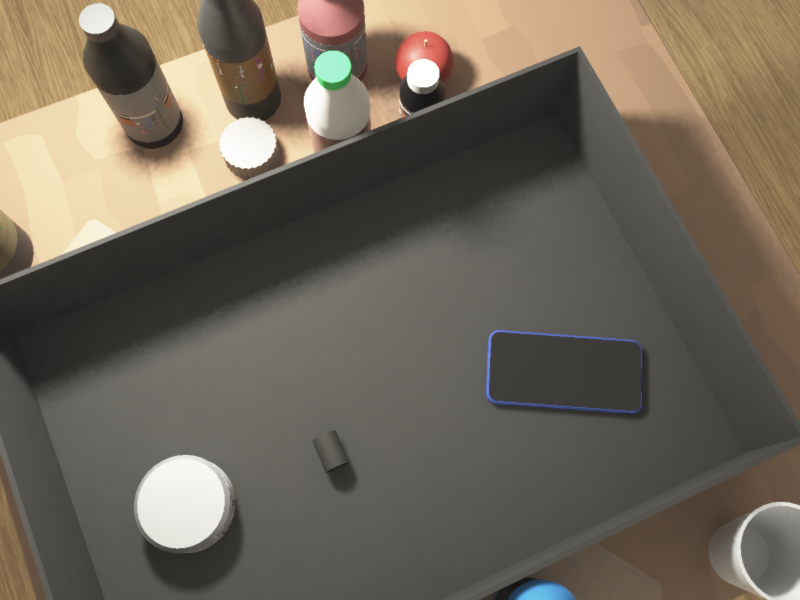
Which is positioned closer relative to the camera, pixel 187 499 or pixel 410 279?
pixel 187 499

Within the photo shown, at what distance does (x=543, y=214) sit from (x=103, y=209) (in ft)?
1.476

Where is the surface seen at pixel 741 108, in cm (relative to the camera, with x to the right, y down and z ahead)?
(73.3, -41.1, 184.7)

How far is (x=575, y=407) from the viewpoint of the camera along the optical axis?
0.815 metres

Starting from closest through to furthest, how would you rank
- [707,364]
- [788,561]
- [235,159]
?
[788,561], [707,364], [235,159]

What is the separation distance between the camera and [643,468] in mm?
807

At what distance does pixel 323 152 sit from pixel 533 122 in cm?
25.8

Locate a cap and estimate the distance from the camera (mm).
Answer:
(249, 147), 872 mm

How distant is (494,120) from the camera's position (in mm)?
861

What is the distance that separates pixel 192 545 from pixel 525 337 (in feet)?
1.183

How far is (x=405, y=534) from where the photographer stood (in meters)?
0.788

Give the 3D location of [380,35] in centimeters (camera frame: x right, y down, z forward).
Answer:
(-2.1, -28.9, 94.1)

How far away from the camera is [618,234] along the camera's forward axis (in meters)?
0.874

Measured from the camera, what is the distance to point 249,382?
2.714 feet

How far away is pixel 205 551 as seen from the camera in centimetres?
78.3

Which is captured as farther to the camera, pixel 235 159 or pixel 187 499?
pixel 235 159

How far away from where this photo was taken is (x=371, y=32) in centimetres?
94.2

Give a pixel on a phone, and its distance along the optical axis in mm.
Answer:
(565, 372), 824 mm

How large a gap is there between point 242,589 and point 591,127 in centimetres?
54.4
